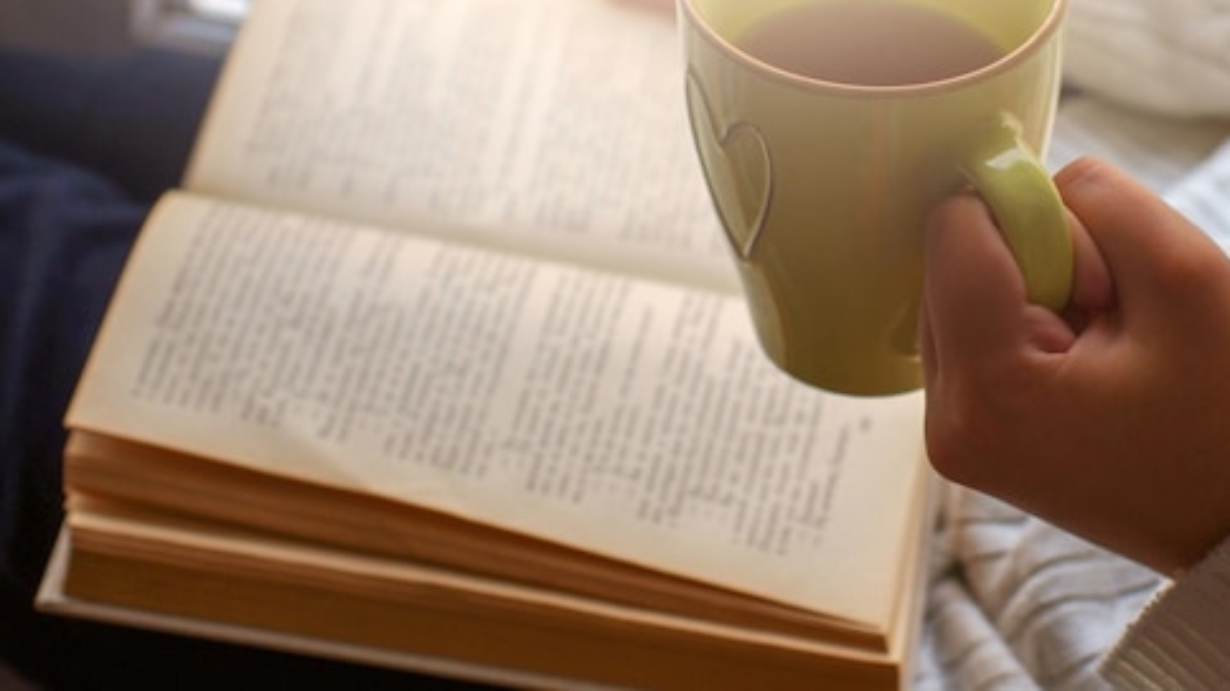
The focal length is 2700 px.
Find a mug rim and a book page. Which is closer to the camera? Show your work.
Mug rim: pixel (867, 90), depth ≈ 54.5 cm
Book page: pixel (504, 400), depth ≈ 68.5 cm
Comparison: 54.5 < 68.5
Closer to the camera: mug rim
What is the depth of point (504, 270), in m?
0.714
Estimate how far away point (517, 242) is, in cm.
73.6
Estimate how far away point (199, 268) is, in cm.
71.0
